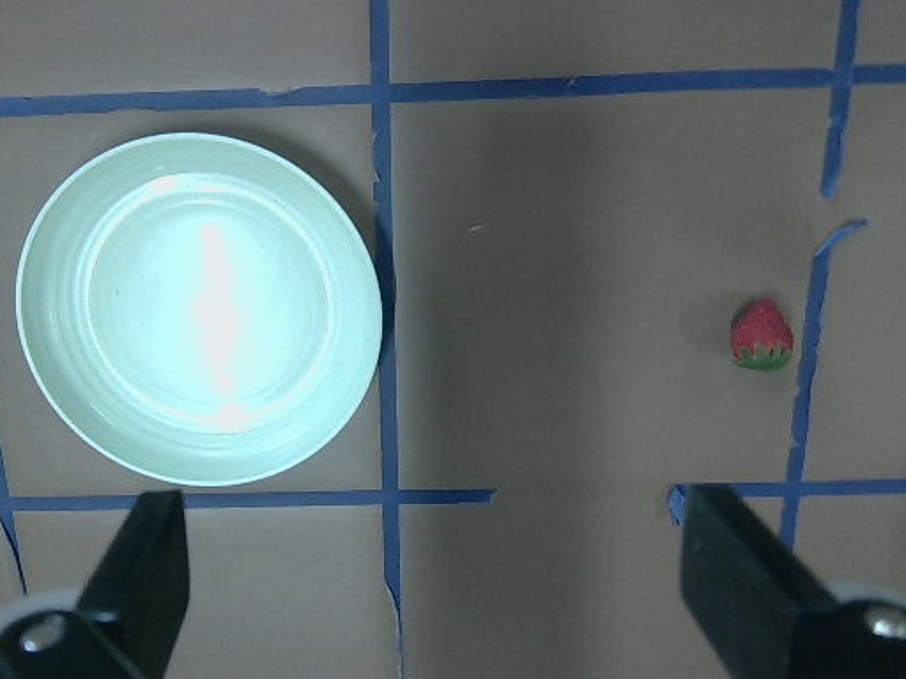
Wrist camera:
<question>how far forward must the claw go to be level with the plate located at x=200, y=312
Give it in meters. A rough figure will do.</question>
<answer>0.31 m</answer>
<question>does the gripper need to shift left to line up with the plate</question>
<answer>yes</answer>
